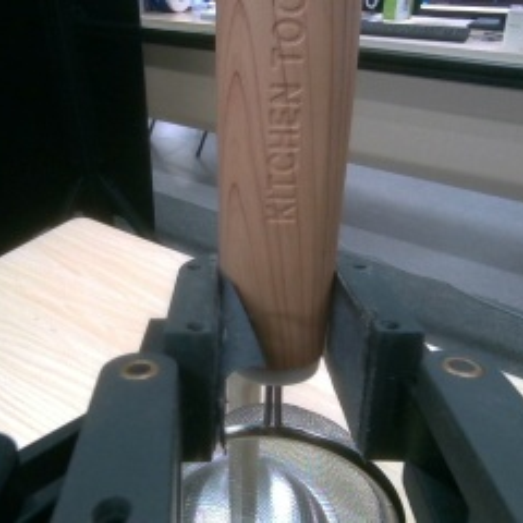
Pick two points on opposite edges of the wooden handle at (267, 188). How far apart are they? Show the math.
Physical size: about 2.2 cm
Edges: (222, 185), (341, 193)
Size in pixels = sqrt((341 - 222)^2 + (193 - 185)^2) = 119 px
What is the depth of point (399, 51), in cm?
139.0
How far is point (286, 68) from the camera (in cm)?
7.8
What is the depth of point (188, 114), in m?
1.904
